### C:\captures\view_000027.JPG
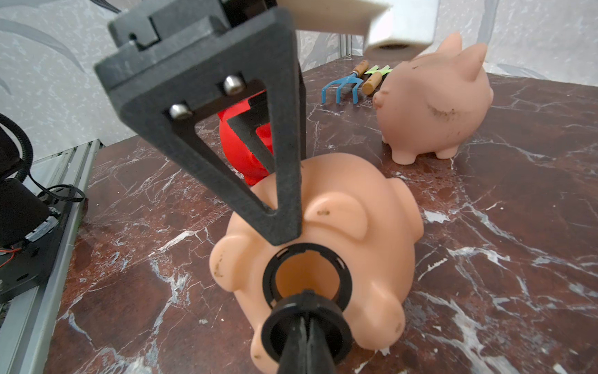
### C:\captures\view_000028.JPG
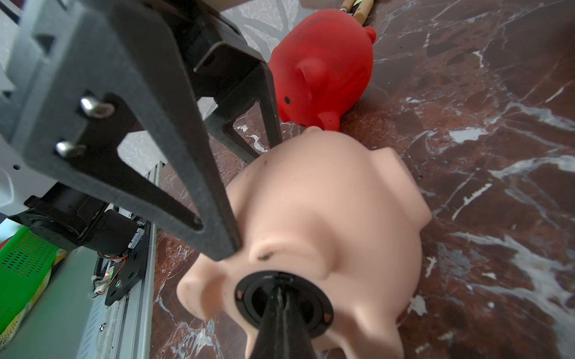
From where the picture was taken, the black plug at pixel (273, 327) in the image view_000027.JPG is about 3.4 in away.
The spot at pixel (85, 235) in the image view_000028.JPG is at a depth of 12.0 in.
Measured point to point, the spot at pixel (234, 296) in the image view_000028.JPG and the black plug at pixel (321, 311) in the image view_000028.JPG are 1.5 in apart.
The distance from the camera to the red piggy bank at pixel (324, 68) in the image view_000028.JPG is 7.3 in.
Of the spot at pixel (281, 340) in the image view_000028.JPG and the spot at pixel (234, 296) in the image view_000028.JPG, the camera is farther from the spot at pixel (234, 296) in the image view_000028.JPG.
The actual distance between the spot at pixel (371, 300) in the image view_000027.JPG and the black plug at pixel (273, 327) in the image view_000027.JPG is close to 1.9 in.
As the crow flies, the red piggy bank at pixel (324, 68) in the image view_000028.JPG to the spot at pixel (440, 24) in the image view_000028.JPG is 7.3 in.
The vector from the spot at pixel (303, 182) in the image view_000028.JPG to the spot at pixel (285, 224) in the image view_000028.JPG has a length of 0.7 in.
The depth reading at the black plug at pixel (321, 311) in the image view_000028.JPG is 3.2 in.
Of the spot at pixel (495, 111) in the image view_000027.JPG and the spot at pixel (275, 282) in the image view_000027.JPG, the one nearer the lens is the spot at pixel (275, 282) in the image view_000027.JPG.
